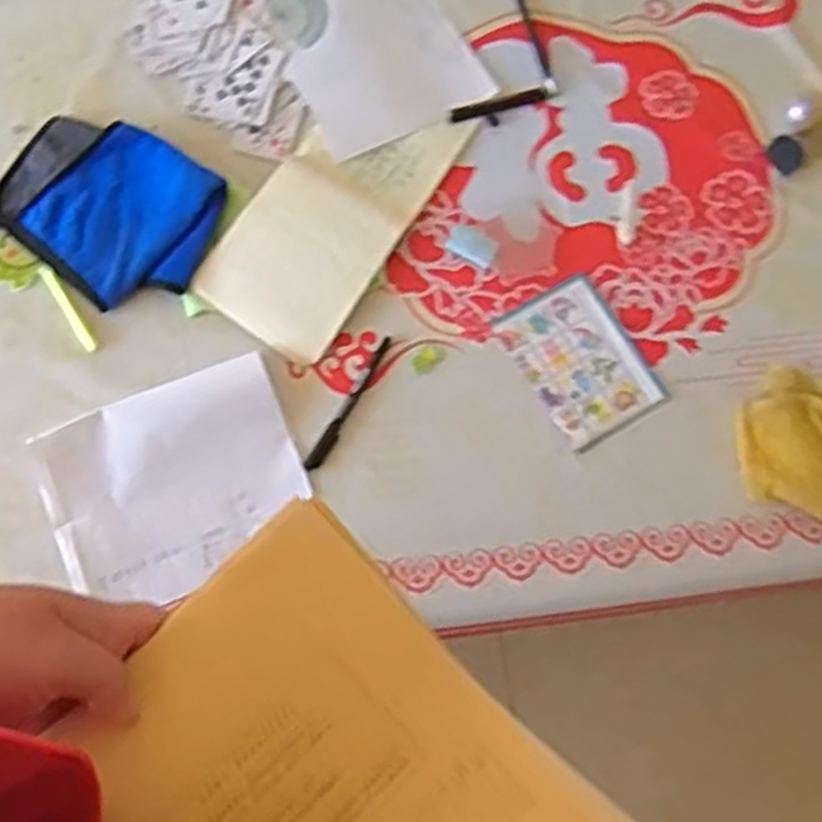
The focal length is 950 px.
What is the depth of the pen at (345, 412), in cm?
82.8
